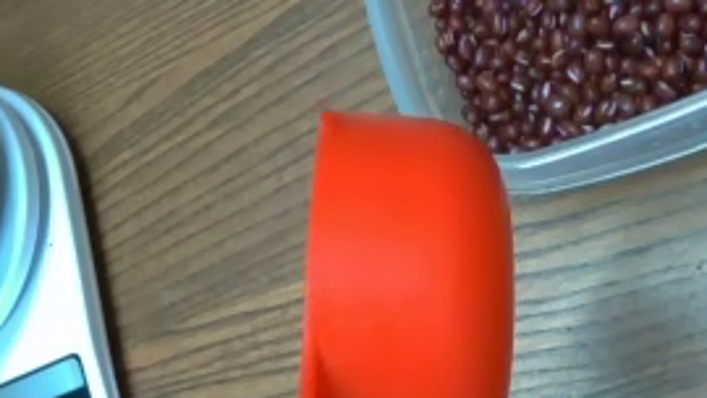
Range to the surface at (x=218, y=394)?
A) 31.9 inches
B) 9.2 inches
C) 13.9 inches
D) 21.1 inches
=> C
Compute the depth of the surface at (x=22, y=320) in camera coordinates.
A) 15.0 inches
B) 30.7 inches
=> A
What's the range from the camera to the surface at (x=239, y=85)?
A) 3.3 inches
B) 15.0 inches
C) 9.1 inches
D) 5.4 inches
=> B
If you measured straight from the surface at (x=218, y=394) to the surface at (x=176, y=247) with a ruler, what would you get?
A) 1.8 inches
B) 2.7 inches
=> B
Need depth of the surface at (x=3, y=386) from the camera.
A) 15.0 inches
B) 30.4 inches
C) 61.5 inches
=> A
